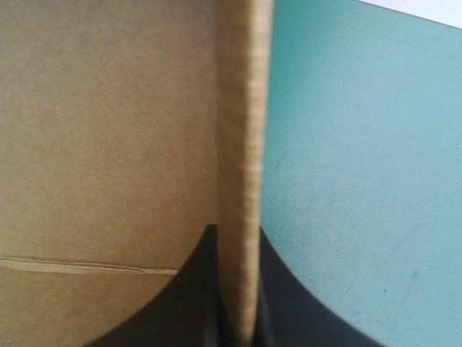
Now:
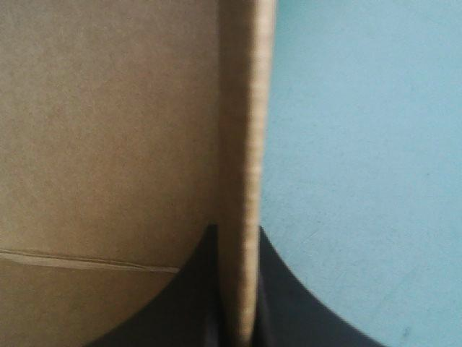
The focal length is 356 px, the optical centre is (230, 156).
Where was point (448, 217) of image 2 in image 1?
[440, 183]
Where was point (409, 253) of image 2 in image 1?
[411, 213]
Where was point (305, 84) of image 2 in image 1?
[315, 95]
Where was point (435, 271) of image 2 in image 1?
[434, 225]
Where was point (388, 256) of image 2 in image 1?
[393, 216]
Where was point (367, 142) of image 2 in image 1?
[367, 133]
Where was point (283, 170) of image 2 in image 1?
[304, 159]
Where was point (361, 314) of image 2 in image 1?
[375, 262]
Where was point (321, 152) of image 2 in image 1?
[332, 143]
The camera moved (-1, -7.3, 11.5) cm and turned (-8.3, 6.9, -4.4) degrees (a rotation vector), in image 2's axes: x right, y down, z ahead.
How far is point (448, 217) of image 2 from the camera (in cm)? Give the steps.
Same point in image 1: (440, 183)
Lens distortion: small
With the camera's turn undone = (440, 183) rotated by (8.3, -6.9, 4.4) degrees = (385, 145)
Parallax in y = 145 - 217 = -72 px
Pixels from centre = 145 - 156 = -11 px
Depth = (focal length * move down - pixels from centre * move ahead) / parallax = (356 * (-7.3) - (-11) * 11.5) / (-72) = (-2598.8 - (-126.5)) / (-72) = -2472.3 / (-72) = 34.3 cm
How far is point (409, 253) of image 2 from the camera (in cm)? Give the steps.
Same point in image 1: (411, 213)
Lens distortion: small
With the camera's turn undone = (411, 213) rotated by (8.3, -6.9, 4.4) degrees = (355, 171)
Parallax in y = 171 - 253 = -82 px
Pixels from centre = 171 - 156 = 15 px
Depth = (focal length * move down - pixels from centre * move ahead) / parallax = (356 * (-7.3) - 15 * 11.5) / (-82) = (-2598.8 - 172.5) / (-82) = -2771.3 / (-82) = 33.8 cm
